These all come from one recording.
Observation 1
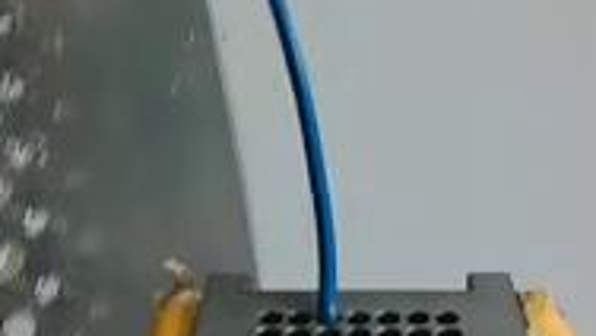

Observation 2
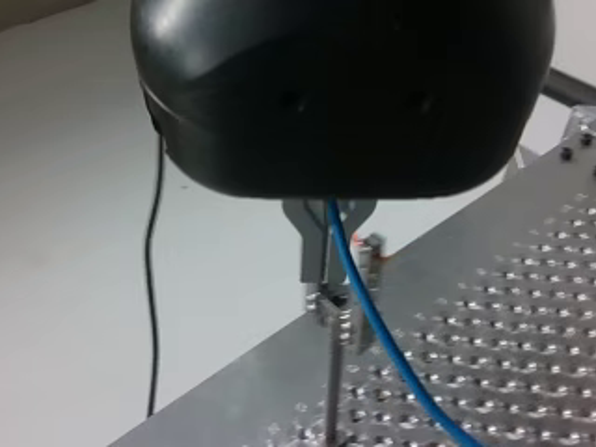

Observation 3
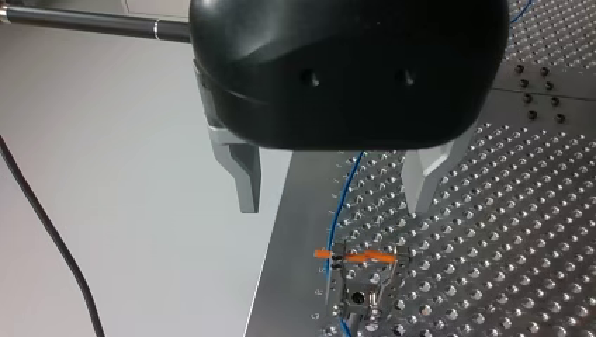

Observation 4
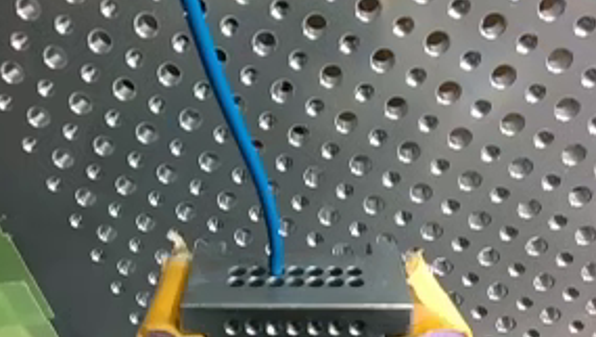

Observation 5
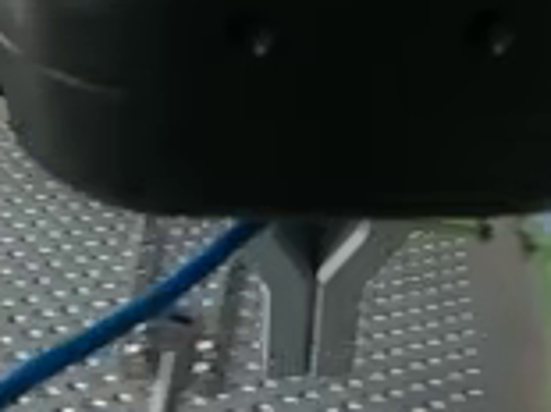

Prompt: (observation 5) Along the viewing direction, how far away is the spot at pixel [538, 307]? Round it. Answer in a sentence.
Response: I'd estimate 64 cm.

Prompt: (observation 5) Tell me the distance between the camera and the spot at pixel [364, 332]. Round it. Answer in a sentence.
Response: The depth is 56 cm.

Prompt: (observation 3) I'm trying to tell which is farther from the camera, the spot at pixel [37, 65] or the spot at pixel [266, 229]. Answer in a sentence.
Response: It would be the spot at pixel [37, 65].

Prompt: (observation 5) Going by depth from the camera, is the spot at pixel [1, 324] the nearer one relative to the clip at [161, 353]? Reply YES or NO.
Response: NO

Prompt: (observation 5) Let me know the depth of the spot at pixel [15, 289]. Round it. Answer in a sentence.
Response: It's 52 cm away.

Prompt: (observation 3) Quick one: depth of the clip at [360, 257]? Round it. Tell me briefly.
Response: Around 18 cm.

